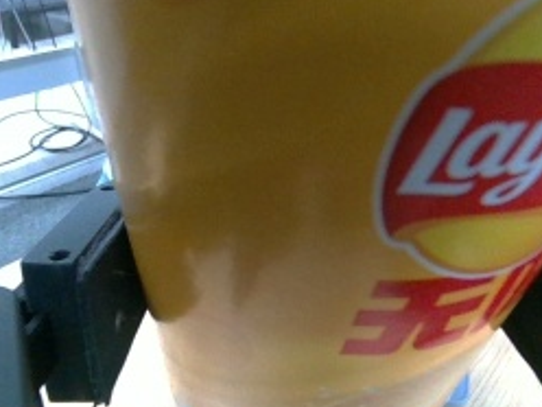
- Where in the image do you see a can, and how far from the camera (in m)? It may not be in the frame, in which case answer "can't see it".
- (313, 202), 0.05 m
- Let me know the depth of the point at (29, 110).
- 2.25 m
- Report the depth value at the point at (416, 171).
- 0.05 m
